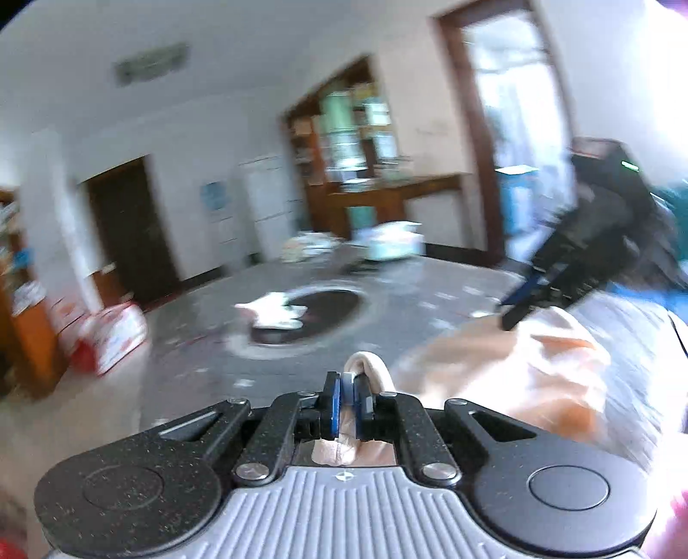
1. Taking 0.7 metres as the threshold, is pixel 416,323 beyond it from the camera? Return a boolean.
false
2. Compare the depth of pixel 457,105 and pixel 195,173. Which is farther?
pixel 195,173
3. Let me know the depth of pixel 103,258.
3.40 metres
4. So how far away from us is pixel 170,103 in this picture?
3.29 metres
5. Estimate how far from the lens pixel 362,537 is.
0.04 metres
